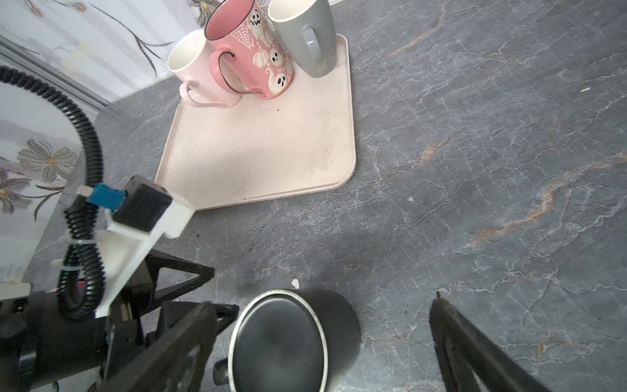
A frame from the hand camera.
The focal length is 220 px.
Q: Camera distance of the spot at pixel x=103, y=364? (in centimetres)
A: 16.9
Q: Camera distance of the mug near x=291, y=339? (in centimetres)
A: 15.5
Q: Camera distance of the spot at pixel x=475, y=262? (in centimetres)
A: 21.0
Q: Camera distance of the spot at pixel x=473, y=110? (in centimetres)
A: 26.1
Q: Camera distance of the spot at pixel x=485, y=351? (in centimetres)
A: 6.6
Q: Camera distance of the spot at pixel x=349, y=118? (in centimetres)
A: 31.8
